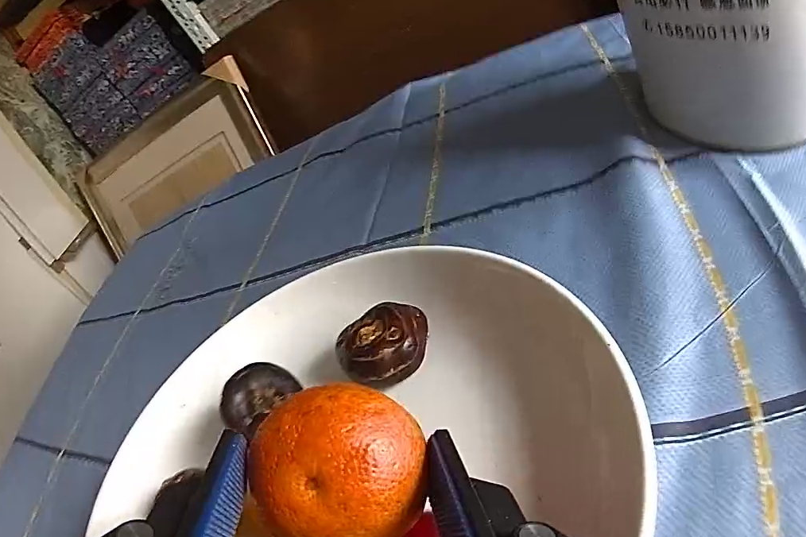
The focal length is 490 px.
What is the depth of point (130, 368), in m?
0.40
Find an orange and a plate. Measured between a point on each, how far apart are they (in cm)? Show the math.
Orange: at (339, 453), depth ≈ 10.8 cm
Plate: at (533, 388), depth ≈ 17.6 cm
Gap across the image ≈ 7.5 cm
Depth gap = 17.6 − 10.8 = 6.8 cm
Straight-line distance = √(gap across the image² + depth gap²) = √(7.5² + 6.8²) = 10.1 cm
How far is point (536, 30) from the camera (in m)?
0.82
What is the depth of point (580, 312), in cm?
15.7
